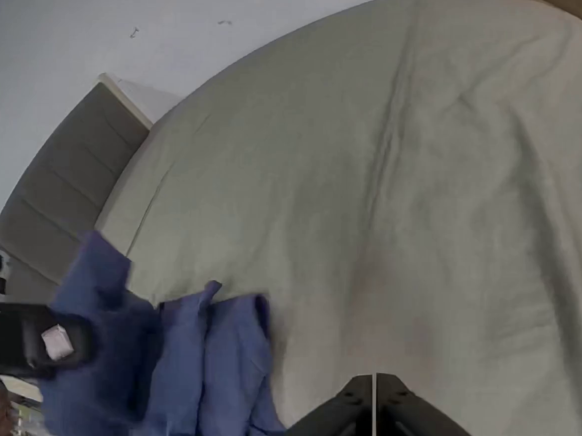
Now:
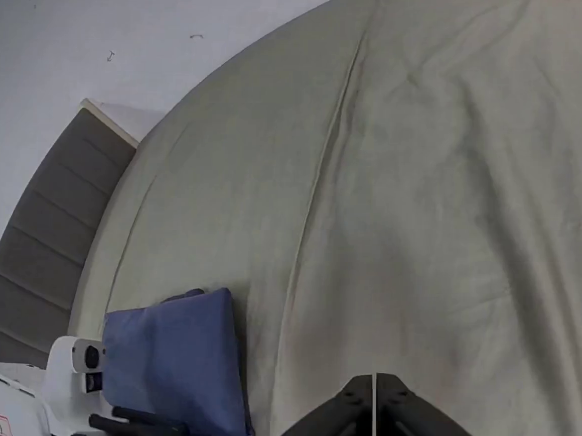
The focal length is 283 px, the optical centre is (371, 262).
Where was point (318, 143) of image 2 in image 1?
[367, 152]
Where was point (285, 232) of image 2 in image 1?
[334, 240]
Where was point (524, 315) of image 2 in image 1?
[566, 344]
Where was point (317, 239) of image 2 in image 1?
[370, 253]
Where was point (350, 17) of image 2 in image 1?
[390, 24]
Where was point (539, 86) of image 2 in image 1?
out of view
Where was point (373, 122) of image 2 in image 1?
[426, 140]
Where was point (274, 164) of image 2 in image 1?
[318, 168]
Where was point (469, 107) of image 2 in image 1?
[520, 140]
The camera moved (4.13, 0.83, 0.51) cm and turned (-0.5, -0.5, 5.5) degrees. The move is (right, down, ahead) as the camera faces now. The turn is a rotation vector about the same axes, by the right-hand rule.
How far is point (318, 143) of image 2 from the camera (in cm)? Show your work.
In image 1: (367, 152)
Lens distortion: too large to triangulate
Estimated depth ≈ 26.6 cm
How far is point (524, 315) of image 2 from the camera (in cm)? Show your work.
In image 1: (566, 344)
Lens distortion: too large to triangulate
Estimated depth ≈ 13.4 cm
